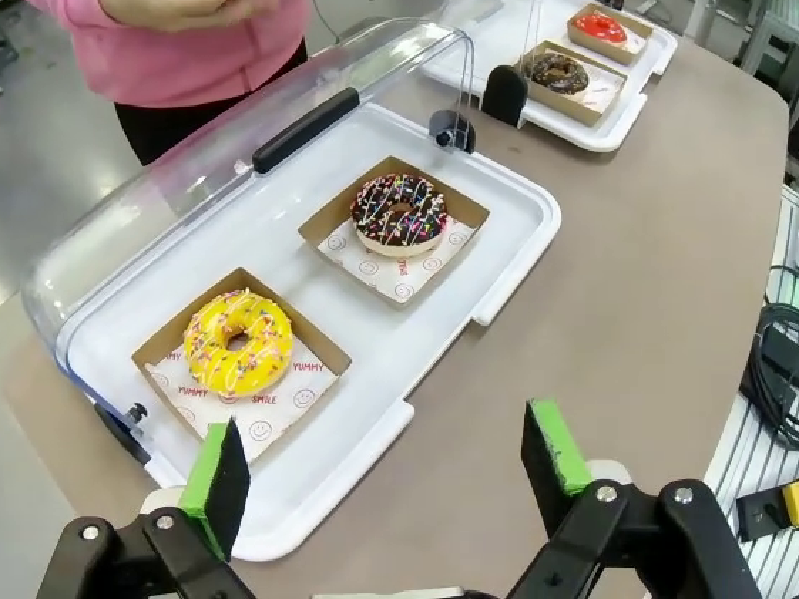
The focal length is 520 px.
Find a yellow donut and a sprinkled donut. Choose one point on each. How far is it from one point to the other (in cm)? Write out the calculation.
Yellow donut: at (241, 372), depth ≈ 39.8 cm
Sprinkled donut: at (399, 214), depth ≈ 48.5 cm
Difference in the image plane ≈ 18.7 cm
Depth difference = 48.5 - 39.8 = 8.7 cm
Distance = √(difference in the image plane² + depth difference²) = √(18.7² + 8.7²) = 20.6 cm
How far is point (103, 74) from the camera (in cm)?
60.4
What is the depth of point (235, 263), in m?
0.50
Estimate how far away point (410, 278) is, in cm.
48.7
